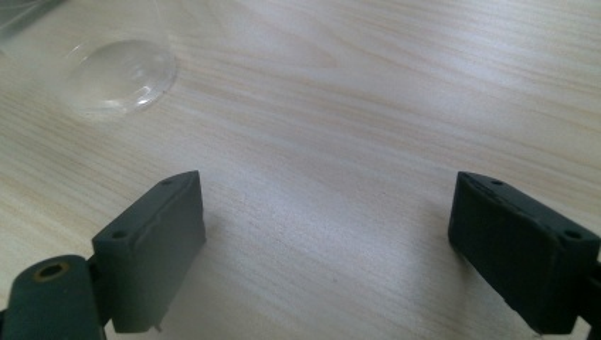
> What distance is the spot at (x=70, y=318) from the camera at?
about 1.9 inches
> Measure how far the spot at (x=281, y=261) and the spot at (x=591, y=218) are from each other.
about 4.6 inches
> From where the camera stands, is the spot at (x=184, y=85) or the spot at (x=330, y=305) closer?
the spot at (x=330, y=305)
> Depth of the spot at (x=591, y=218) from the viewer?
about 4.5 inches
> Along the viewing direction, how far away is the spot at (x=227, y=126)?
about 5.5 inches
